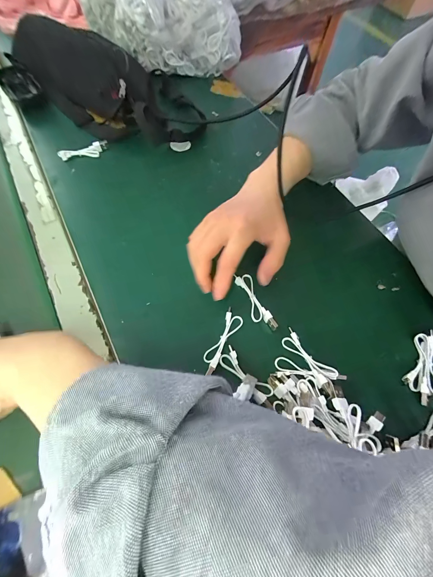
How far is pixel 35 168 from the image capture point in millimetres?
379

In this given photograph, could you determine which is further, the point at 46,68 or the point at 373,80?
the point at 46,68

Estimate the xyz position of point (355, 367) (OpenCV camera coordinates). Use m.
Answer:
(0.165, 0.094, 0.296)

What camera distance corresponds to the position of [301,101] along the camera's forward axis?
337mm

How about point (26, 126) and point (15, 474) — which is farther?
point (26, 126)

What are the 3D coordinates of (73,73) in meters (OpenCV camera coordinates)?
(-0.262, -0.395, 0.457)

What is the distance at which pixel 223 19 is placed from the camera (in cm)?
45.8

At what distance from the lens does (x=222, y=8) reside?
45.6 cm

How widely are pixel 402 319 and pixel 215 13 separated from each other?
614mm

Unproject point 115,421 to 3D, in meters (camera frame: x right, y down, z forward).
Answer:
(-0.043, 0.057, 0.107)

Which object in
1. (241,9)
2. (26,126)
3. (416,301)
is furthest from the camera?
(241,9)

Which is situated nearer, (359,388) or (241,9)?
(359,388)

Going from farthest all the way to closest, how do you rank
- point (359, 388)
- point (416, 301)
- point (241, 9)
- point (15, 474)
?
point (241, 9)
point (416, 301)
point (359, 388)
point (15, 474)

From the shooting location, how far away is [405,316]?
30.7 centimetres

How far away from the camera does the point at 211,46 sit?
0.481m

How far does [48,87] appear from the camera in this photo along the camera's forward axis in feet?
1.407

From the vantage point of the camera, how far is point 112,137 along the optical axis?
401mm

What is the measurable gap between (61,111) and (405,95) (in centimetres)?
50.6

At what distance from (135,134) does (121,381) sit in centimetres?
40.9

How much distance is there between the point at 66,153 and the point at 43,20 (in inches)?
8.85

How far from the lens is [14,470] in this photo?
0.232 m

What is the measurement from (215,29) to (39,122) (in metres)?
0.364

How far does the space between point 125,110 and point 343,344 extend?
0.485 metres
